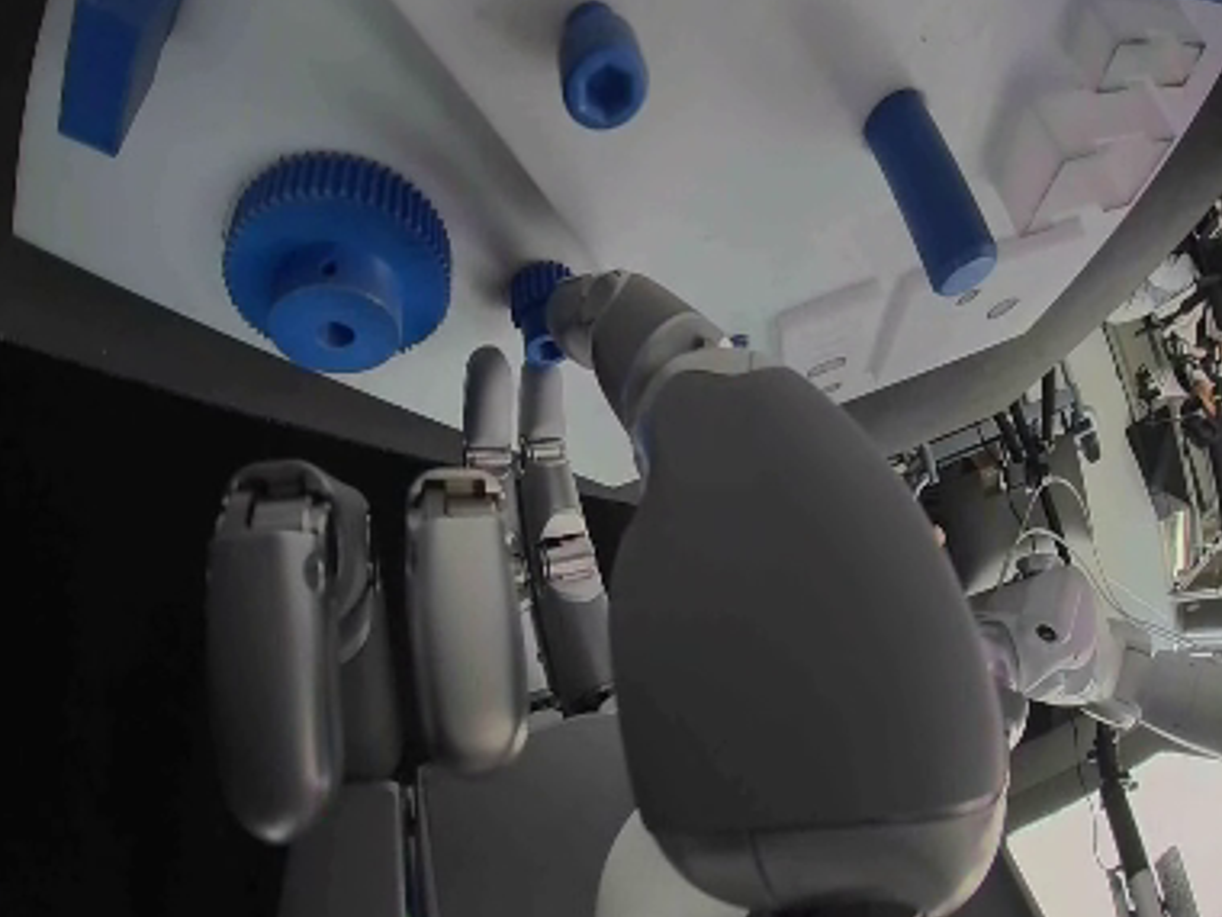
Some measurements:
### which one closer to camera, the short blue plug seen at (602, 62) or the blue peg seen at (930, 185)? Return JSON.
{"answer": "short blue plug"}

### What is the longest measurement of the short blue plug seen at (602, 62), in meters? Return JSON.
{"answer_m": 0.017}

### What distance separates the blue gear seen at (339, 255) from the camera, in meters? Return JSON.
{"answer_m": 0.081}

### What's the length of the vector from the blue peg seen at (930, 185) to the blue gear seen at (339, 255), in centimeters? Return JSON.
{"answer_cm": 13.0}

